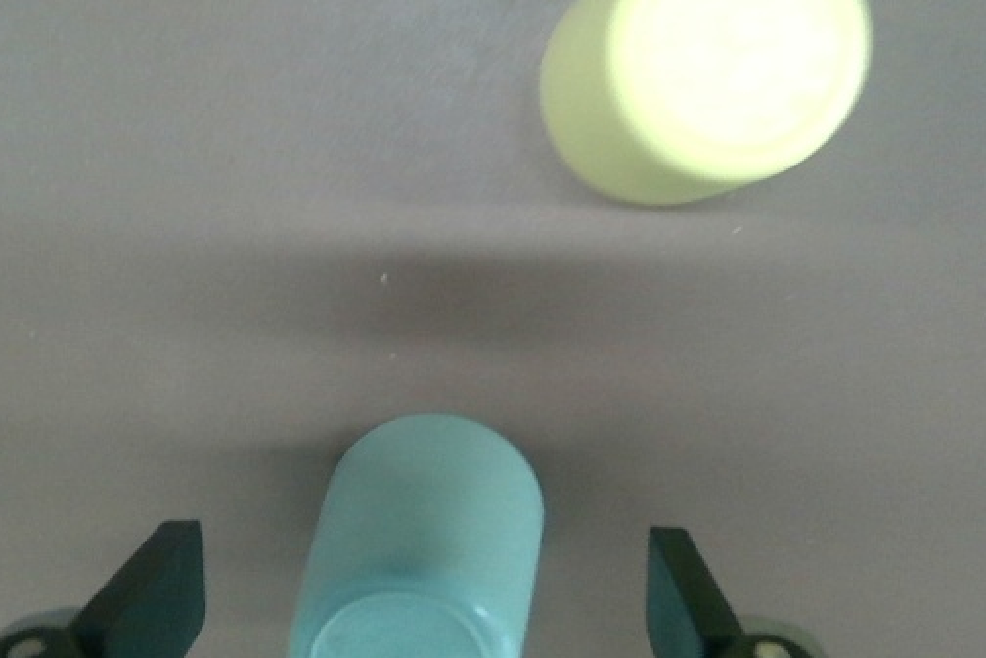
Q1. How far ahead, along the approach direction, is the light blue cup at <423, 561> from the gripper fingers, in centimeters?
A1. 1.3 cm along the approach axis.

